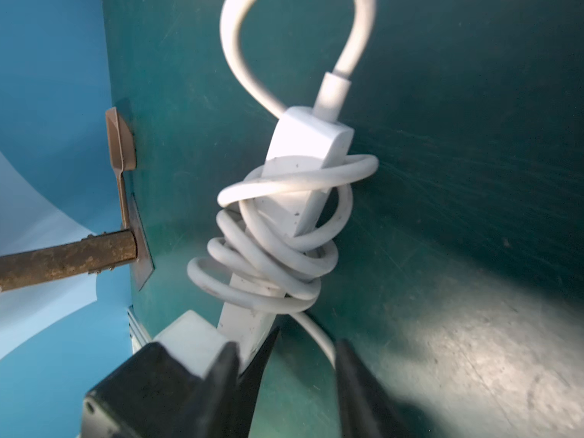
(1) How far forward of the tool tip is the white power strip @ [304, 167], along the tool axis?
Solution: 1.5 in
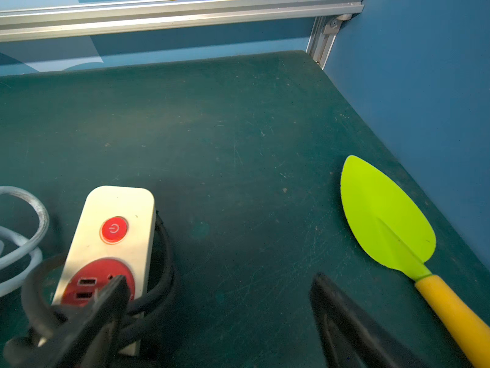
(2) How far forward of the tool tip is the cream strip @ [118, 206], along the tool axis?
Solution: 2.1 in
